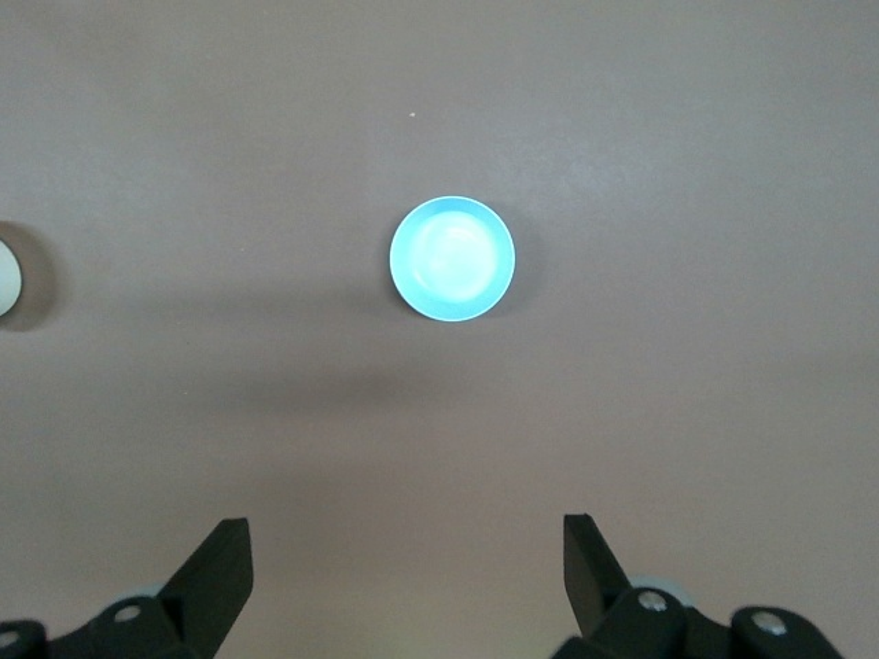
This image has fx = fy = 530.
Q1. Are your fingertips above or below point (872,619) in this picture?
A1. above

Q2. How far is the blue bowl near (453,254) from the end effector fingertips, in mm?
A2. 407 millimeters

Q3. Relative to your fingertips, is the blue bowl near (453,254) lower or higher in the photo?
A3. higher

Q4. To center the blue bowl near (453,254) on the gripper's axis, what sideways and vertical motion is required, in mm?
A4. right 26 millimeters; up 94 millimeters

